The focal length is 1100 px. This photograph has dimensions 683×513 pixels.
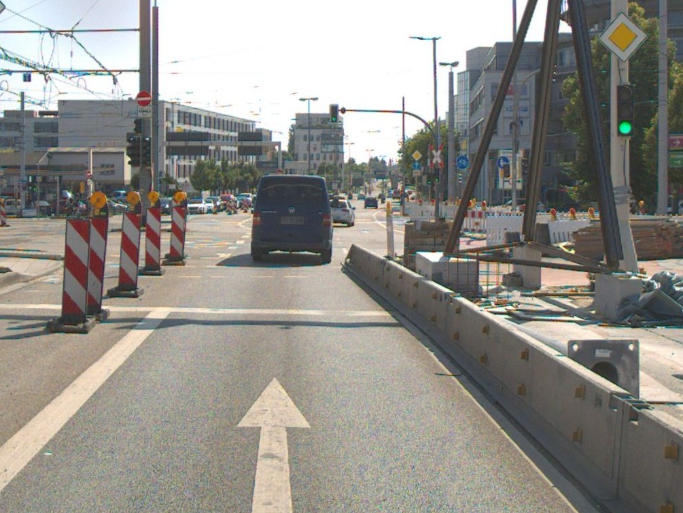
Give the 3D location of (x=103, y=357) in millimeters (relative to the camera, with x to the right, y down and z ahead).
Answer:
(-2219, 896, 10216)

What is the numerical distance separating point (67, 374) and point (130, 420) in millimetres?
2051

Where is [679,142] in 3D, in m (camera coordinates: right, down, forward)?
(16.63, -5.35, 54.50)

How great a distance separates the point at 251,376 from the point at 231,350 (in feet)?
5.50

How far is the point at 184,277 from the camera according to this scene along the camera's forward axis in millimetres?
19710

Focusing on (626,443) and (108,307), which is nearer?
(626,443)

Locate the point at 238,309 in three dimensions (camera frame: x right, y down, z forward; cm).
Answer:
(-138, 67, 1459)

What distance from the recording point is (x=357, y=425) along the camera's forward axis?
7.47 metres

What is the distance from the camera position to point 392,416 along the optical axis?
775 centimetres

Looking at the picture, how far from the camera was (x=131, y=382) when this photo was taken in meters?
9.08

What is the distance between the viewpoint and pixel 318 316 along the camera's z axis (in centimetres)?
1410

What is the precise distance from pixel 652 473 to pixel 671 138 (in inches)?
2042

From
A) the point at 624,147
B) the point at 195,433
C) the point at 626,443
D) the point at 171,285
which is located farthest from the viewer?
the point at 624,147

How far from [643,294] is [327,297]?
4.60m

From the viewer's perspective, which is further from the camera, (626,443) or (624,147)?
(624,147)

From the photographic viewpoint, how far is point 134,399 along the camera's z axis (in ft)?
27.1

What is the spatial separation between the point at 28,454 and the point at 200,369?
10.8ft

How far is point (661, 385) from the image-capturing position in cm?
927

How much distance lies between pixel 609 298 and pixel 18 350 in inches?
339

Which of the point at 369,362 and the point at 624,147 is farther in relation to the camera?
the point at 624,147

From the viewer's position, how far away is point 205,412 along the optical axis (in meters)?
7.74

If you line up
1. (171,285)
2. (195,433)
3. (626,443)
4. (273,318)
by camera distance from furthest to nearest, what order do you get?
(171,285), (273,318), (195,433), (626,443)

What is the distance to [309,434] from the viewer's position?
283 inches
